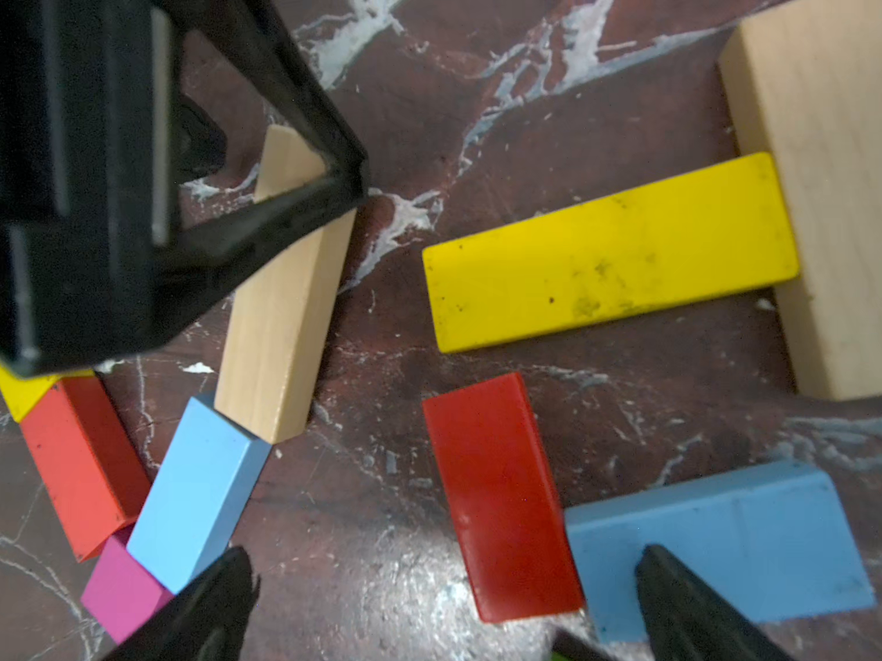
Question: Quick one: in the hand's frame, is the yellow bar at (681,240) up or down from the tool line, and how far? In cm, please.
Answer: Up by 6.5 cm.

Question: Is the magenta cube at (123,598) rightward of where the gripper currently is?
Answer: No.

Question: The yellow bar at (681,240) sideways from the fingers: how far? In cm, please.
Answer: Right by 6.0 cm.

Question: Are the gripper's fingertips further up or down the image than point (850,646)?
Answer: Up.

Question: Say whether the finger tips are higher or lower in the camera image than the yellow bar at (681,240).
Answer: Lower.

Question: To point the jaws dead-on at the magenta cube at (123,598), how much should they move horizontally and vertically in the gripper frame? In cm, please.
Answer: Left by 11.6 cm, then down by 5.3 cm.

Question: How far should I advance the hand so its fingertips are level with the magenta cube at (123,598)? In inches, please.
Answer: 1.0 in.

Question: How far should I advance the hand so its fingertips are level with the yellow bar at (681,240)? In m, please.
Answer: 0.037 m.

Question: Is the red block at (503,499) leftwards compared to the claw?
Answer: No.

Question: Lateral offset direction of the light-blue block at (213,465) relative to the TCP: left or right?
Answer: Left.

